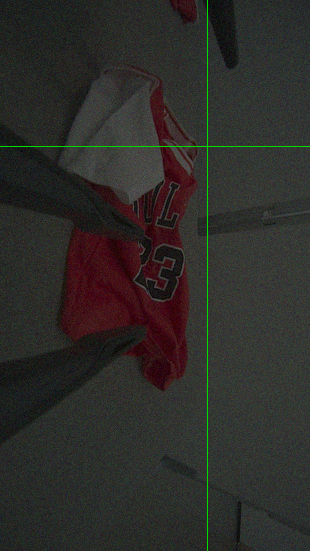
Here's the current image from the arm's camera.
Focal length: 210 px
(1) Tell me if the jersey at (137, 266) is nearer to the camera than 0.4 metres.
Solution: yes
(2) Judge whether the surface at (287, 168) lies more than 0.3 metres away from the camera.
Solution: yes
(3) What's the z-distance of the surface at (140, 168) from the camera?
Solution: 0.20 metres or so.
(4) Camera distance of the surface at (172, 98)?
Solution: It's 0.38 metres away.
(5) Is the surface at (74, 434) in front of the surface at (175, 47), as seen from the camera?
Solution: yes
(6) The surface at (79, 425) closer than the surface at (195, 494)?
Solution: yes
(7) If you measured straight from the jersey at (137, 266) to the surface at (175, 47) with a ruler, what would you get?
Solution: About 0.49 metres.
